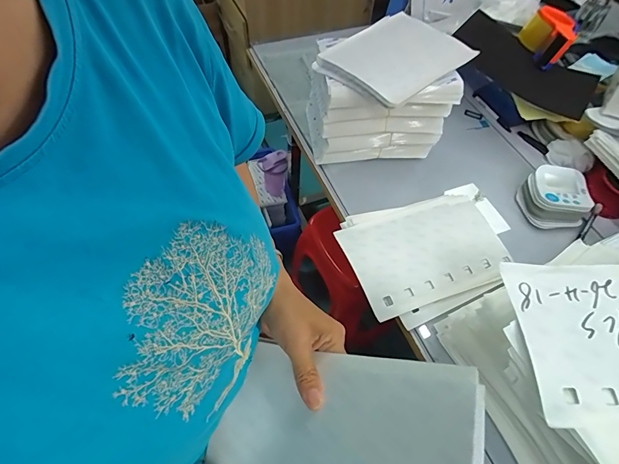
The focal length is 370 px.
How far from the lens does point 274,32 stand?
138.3 cm

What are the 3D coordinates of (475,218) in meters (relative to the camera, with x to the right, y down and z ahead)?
(0.289, -0.023, 0.647)

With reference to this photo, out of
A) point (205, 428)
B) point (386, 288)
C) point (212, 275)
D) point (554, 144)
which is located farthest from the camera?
point (554, 144)

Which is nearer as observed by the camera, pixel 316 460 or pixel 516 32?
pixel 316 460

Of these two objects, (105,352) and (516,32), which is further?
(516,32)

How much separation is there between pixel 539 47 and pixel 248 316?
85.0 centimetres

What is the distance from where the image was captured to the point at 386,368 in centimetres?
30.4

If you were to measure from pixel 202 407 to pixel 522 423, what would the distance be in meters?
0.38

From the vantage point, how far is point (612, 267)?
1.373ft

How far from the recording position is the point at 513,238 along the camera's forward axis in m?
0.69

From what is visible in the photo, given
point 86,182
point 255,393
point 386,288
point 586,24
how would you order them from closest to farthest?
1. point 86,182
2. point 255,393
3. point 386,288
4. point 586,24

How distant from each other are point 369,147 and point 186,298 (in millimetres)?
532

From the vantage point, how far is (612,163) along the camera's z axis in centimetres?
64.1

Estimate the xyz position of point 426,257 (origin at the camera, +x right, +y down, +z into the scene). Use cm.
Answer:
(19.0, 4.2, 59.9)

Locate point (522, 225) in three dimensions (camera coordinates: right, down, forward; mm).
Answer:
(387, -12, 674)

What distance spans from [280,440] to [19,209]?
0.869 feet

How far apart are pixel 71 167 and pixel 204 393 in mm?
177

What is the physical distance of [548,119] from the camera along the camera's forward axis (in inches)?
27.63

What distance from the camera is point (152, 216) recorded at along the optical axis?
0.22m

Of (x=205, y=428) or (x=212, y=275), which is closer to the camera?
(x=212, y=275)

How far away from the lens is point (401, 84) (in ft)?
1.84

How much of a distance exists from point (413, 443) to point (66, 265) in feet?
0.81

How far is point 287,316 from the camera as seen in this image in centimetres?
33.9
